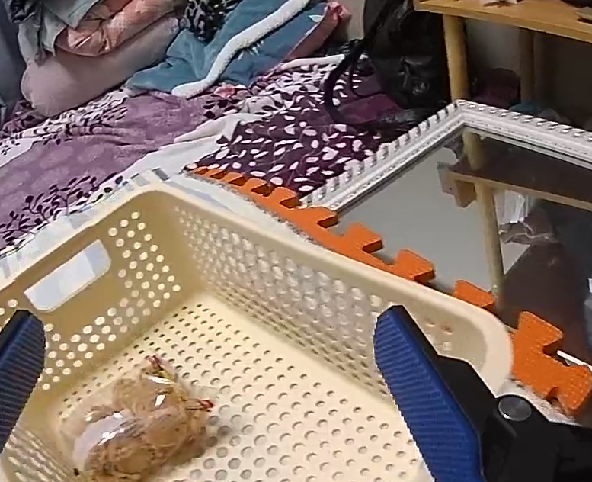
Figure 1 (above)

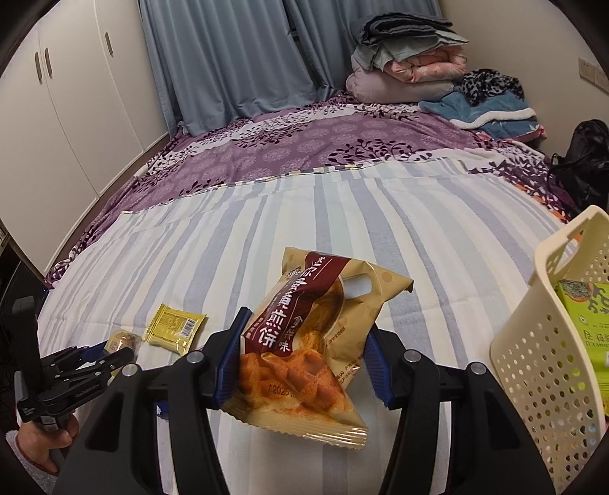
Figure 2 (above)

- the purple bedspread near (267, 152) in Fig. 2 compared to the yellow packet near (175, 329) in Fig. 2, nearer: the yellow packet
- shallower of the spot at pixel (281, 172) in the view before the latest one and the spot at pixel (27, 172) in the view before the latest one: the spot at pixel (281, 172) in the view before the latest one
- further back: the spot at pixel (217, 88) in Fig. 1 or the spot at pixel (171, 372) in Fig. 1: the spot at pixel (217, 88) in Fig. 1
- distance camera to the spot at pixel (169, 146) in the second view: 1163 mm
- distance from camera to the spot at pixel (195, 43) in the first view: 1193 mm
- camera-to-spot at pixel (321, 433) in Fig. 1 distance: 264 mm
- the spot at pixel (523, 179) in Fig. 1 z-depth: 430 mm
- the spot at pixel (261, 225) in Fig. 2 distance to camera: 343 mm
